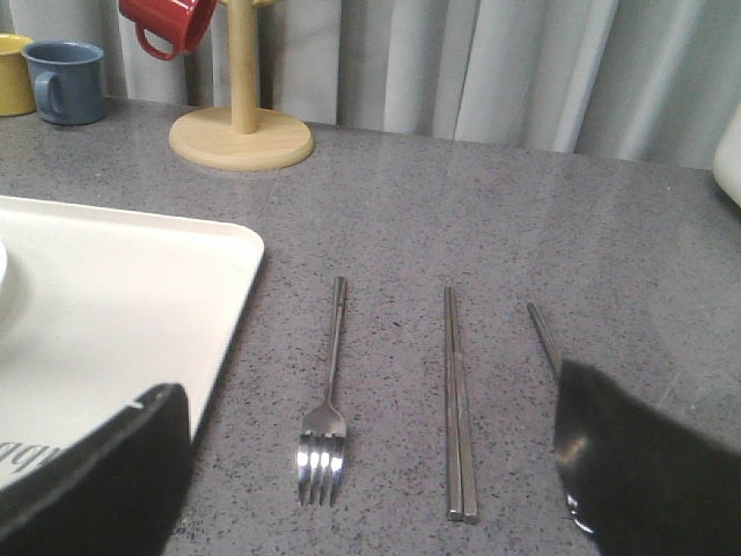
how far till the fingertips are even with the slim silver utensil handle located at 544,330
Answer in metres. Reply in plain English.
The axial distance from the jaws to the slim silver utensil handle located at 544,330 is 0.263 m.

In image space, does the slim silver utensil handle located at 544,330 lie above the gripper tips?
Yes.

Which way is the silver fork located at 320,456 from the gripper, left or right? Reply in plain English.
In this image, the silver fork located at 320,456 sits on the gripper's left.

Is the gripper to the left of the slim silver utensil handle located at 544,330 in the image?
yes

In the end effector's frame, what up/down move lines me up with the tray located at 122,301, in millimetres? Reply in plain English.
The TCP, moving up or down in the end effector's frame to center on the tray located at 122,301, needs to go 86 mm down.

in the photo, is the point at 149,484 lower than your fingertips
Yes.

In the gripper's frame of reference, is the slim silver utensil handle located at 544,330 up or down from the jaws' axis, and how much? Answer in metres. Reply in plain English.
The TCP, moving up or down in the gripper's frame to center on the slim silver utensil handle located at 544,330, needs to go 0.114 m down.

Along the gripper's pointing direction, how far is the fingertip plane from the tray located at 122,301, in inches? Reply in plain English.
The remaining forward travel before the fingers are even with the tray located at 122,301 is 9.8 in.

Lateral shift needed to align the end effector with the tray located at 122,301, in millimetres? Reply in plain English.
The side offset from the fingertips to the tray located at 122,301 works out to 167 mm to the left.

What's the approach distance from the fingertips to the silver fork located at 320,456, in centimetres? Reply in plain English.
The gripper's remaining advance to be level with the silver fork located at 320,456 is 14.6 cm.

